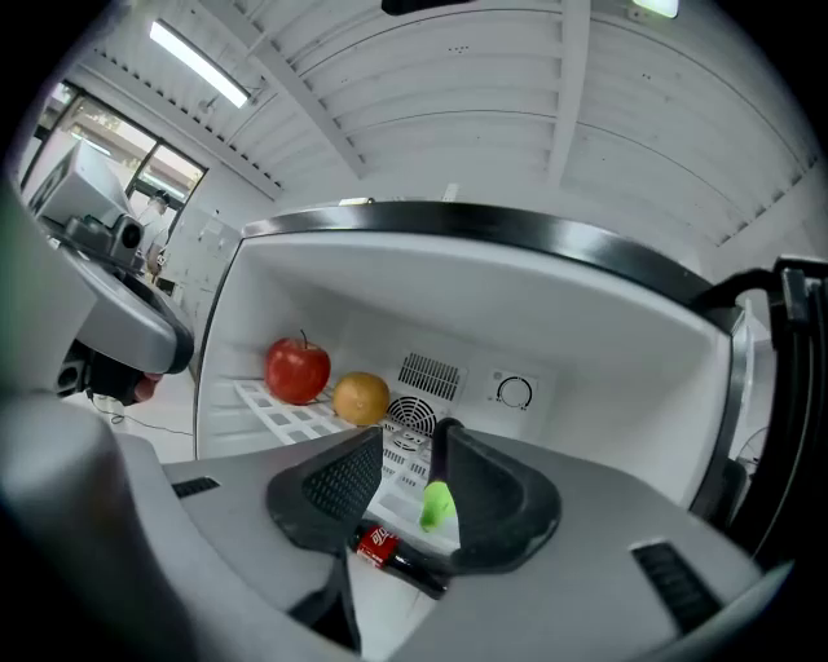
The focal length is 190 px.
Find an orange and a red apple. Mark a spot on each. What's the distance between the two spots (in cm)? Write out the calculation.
Orange: pixel (361, 397), depth ≈ 19.1 cm
Red apple: pixel (299, 370), depth ≈ 18.9 cm
Gap in the image plane ≈ 7.3 cm
Depth gap = 19.1 - 18.9 = 0.2 cm
Total distance = √(gap in the image plane² + depth gap²) = √(7.3² + 0.2²) = 7.3 cm
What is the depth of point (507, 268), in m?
0.071
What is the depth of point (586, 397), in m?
0.140
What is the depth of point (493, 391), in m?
0.242
